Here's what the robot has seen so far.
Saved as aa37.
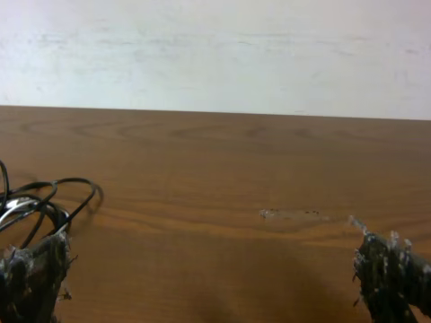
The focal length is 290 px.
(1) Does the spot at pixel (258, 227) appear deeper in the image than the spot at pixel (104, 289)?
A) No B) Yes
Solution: B) Yes
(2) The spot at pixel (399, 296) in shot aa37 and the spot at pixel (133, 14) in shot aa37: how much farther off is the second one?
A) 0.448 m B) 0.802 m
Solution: A) 0.448 m
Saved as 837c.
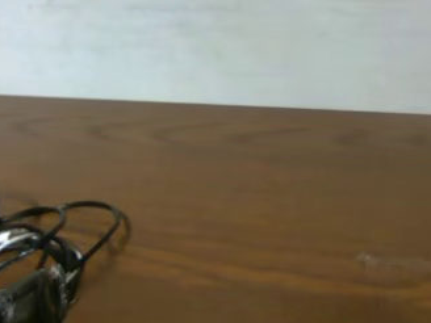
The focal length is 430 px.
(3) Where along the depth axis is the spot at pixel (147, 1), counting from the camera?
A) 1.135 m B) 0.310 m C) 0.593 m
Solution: C) 0.593 m
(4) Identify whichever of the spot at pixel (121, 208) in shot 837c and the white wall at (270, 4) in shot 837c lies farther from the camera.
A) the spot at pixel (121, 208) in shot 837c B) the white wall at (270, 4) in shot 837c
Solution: B) the white wall at (270, 4) in shot 837c
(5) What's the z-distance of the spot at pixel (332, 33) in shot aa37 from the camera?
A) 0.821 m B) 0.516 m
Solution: B) 0.516 m
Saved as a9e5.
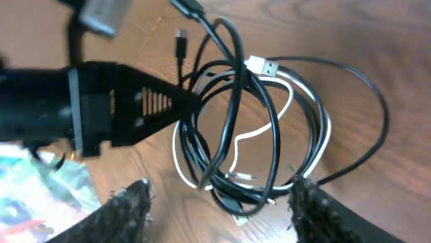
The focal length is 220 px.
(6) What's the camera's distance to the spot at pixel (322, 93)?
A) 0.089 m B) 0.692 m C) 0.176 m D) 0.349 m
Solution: D) 0.349 m
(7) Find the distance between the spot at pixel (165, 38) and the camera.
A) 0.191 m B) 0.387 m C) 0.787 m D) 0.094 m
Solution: C) 0.787 m
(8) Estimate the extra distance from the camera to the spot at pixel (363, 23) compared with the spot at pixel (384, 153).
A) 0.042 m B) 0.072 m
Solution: B) 0.072 m
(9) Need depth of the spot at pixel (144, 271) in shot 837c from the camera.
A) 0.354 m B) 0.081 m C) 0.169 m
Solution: A) 0.354 m
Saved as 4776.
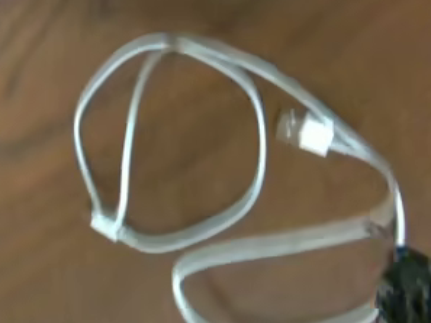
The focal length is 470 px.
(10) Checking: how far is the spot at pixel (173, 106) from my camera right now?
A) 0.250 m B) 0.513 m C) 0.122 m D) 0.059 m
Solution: A) 0.250 m
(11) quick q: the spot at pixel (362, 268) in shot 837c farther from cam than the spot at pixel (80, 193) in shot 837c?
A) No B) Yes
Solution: A) No
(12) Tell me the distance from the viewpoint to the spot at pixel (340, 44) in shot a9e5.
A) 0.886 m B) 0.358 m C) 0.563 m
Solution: B) 0.358 m
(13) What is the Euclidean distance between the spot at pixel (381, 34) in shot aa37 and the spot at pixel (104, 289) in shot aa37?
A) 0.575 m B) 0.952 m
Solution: A) 0.575 m
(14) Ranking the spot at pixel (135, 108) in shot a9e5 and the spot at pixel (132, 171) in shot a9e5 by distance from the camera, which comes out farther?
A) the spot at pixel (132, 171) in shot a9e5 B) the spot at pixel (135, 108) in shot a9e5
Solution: A) the spot at pixel (132, 171) in shot a9e5
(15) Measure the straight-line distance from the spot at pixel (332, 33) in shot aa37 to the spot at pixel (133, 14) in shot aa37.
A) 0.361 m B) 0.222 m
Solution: A) 0.361 m
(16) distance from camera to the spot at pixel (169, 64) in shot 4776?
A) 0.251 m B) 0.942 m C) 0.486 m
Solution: A) 0.251 m
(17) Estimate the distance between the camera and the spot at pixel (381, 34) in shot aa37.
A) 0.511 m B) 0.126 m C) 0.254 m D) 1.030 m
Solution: A) 0.511 m
